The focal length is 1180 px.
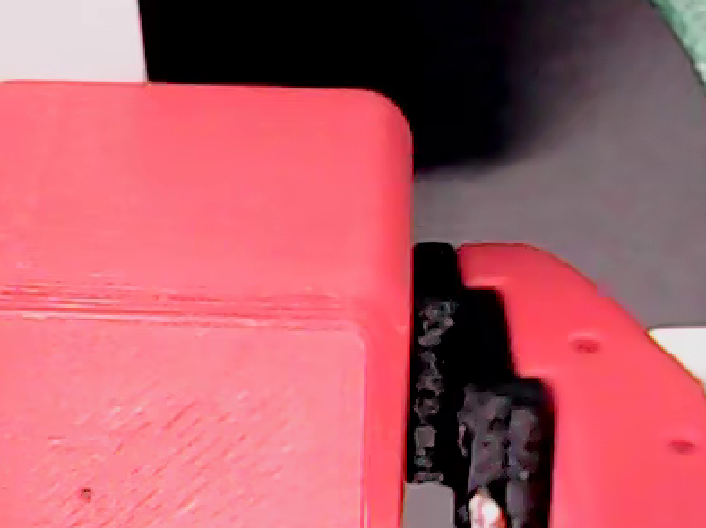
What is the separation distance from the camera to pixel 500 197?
0.064 meters

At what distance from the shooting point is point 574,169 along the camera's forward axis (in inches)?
2.47

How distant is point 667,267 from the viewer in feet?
0.212

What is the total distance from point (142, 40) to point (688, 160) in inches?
1.16

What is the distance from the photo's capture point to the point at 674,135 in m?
0.061

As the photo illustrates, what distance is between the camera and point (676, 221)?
63 mm

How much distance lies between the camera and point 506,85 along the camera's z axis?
2.40 inches

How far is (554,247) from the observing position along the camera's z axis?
6.4 centimetres

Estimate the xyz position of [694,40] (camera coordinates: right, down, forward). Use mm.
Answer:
(18, -12, 59)

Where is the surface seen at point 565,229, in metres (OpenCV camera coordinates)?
(0.012, -0.002, 0.064)

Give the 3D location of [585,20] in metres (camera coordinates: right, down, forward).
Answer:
(0.012, -0.012, 0.059)

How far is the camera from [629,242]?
0.064 m

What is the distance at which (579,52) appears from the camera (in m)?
0.060

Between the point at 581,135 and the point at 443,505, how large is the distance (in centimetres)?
2.6

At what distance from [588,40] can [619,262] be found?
0.013m

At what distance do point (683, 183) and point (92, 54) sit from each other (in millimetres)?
32
